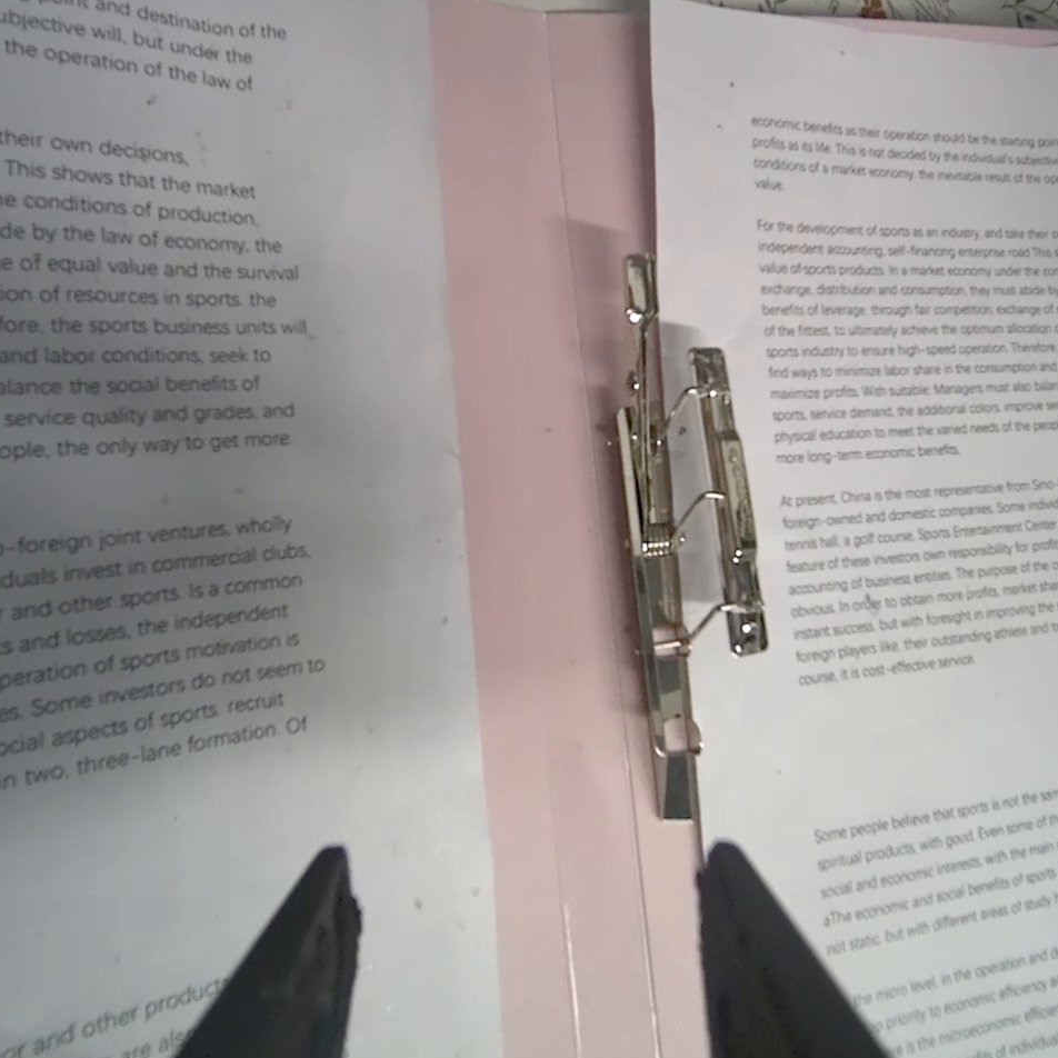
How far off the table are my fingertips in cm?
6.9 cm
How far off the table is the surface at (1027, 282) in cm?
2.7 cm
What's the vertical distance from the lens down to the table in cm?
16.2 cm
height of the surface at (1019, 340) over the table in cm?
2.5 cm
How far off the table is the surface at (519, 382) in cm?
0.0 cm
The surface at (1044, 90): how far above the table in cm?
3.4 cm
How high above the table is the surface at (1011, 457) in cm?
2.1 cm
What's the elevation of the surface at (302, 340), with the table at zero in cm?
0.0 cm
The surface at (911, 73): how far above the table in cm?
2.3 cm
